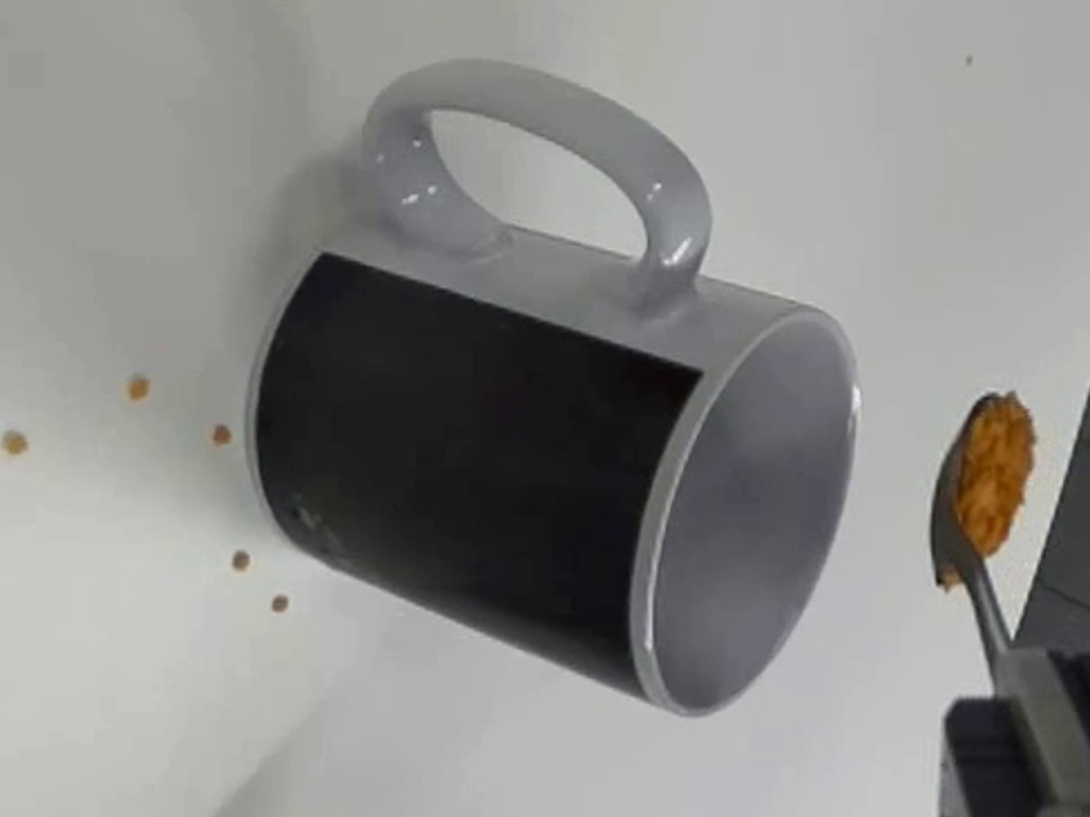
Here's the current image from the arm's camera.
camera to the black-panelled mug at (x=470, y=458) distance pls
Measure in millimeters. Format: JSON -> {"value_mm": 286}
How much is the width of the black-panelled mug at (x=470, y=458)? Measure in millimeters. Format: JSON -> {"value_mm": 123}
